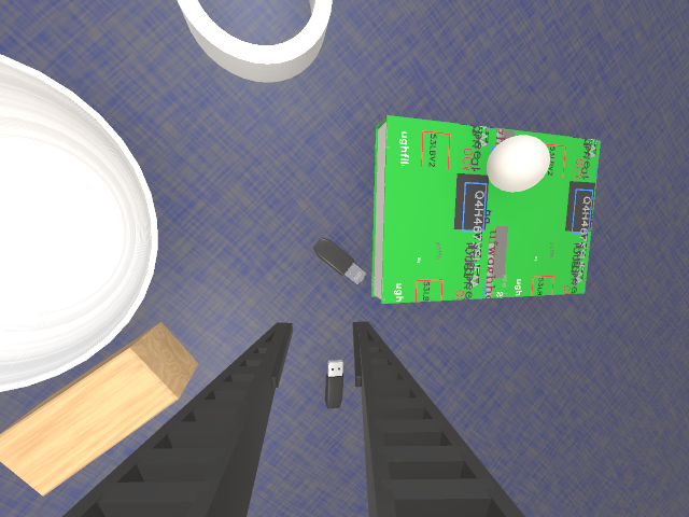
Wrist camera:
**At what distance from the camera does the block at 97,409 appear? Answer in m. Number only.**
0.157

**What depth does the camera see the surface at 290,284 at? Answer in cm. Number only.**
22.3

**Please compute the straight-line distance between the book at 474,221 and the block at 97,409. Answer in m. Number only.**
0.278

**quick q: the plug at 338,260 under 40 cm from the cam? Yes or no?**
yes

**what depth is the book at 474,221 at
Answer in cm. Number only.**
22.9

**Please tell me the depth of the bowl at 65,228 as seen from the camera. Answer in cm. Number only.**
18.1

